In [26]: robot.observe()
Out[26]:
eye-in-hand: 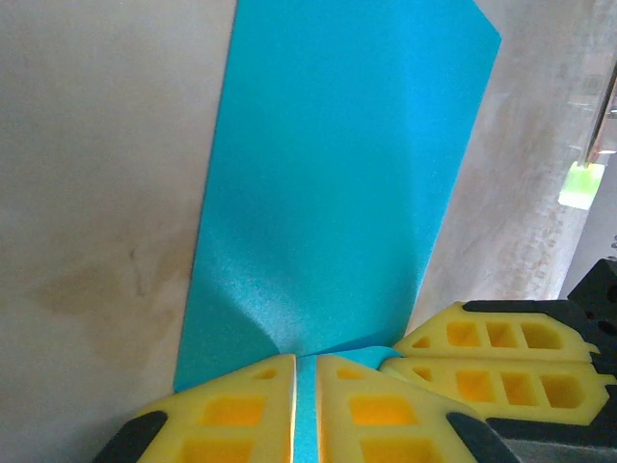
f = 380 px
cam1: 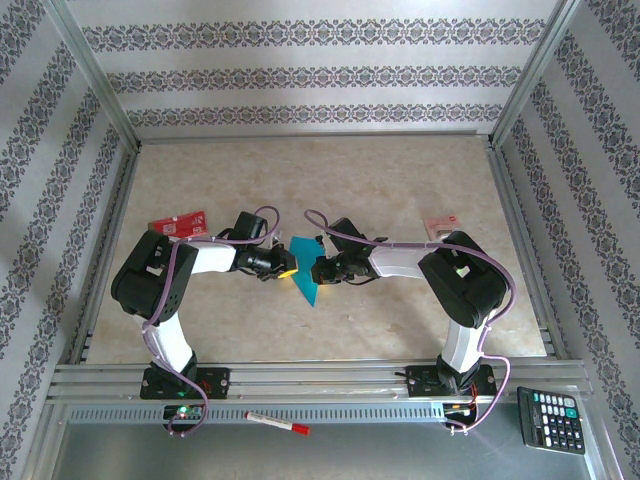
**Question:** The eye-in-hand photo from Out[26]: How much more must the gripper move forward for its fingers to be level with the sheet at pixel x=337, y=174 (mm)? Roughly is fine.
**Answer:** 14 mm

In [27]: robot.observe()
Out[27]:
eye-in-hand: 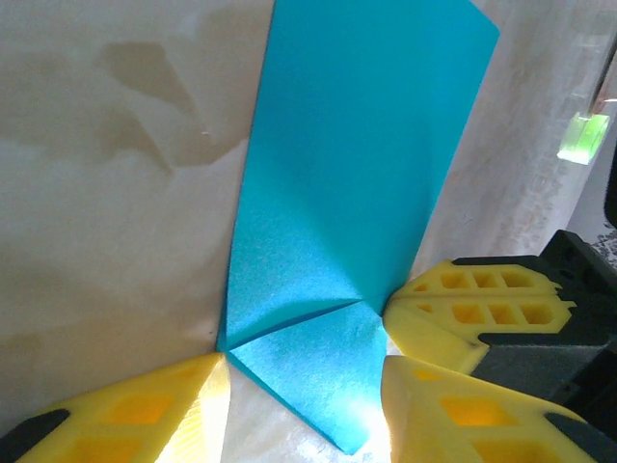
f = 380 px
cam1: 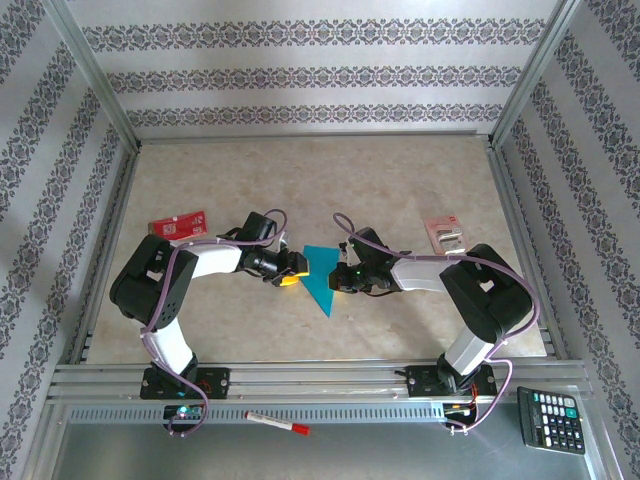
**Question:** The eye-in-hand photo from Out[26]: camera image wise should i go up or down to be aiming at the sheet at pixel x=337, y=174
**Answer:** Up

